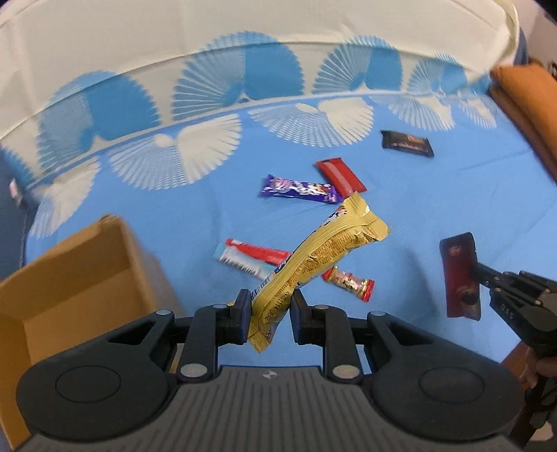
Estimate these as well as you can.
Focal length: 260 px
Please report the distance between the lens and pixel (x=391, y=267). 34.4 centimetres
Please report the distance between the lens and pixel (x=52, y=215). 37.3 centimetres
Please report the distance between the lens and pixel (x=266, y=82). 45.3 centimetres
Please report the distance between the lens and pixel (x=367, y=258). 35.0 centimetres
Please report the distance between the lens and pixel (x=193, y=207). 38.7 centimetres
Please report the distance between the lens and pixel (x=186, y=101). 42.1 centimetres
